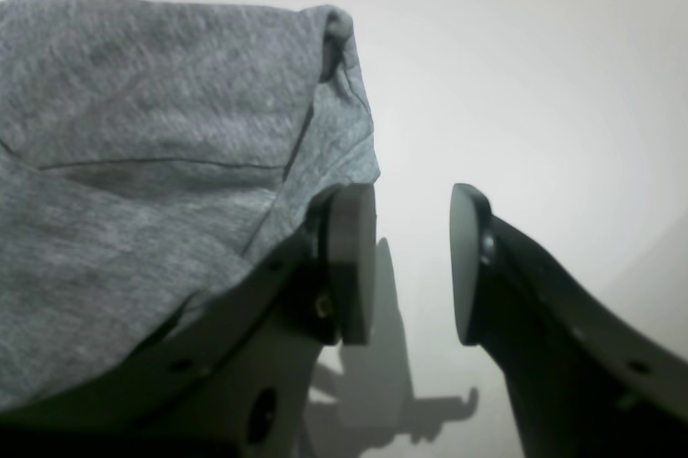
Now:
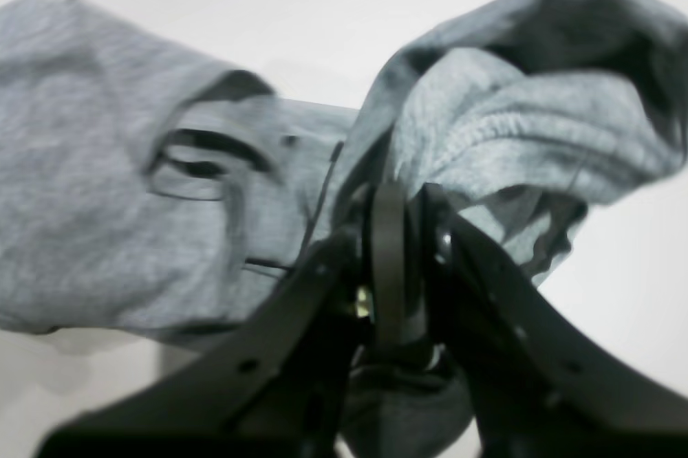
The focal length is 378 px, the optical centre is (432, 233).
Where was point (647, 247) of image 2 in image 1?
[504, 15]
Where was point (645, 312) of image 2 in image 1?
[522, 104]
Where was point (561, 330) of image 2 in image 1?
on the gripper
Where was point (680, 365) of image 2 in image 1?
[585, 159]
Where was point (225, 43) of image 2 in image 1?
out of view
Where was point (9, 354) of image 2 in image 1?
out of view
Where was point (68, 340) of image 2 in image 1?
out of view
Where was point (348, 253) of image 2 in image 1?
on the gripper
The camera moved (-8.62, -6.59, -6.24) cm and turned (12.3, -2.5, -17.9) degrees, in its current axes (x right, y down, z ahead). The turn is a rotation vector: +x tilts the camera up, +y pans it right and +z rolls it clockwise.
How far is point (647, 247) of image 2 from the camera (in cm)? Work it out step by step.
Match in image 1: (504, 15)
Lens distortion: small
Without the rotation = (504, 15) rotated by (-12.3, 2.5, 17.9) degrees = (561, 141)
Shift in y = 141 − 247 = -106 px
Pixels from centre = 141 − 233 = -92 px
Depth = (focal length × move down − pixels from centre × move ahead) / shift = (378 × (-6.59) − (-92) × (-6.24)) / (-106) = (-2491.02 − 574.08) / (-106) = -3065.1 / (-106) = 28.9 cm
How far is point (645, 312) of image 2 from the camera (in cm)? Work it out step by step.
Match in image 1: (522, 104)
Lens distortion: small
Without the rotation = (522, 104) rotated by (-12.3, 2.5, 17.9) degrees = (558, 222)
Shift in y = 222 − 312 = -90 px
Pixels from centre = 222 − 233 = -11 px
Depth = (focal length × move down − pixels from centre × move ahead) / shift = (378 × (-6.59) − (-11) × (-6.24)) / (-90) = (-2491.02 − 68.64) / (-90) = -2559.66 / (-90) = 28.4 cm
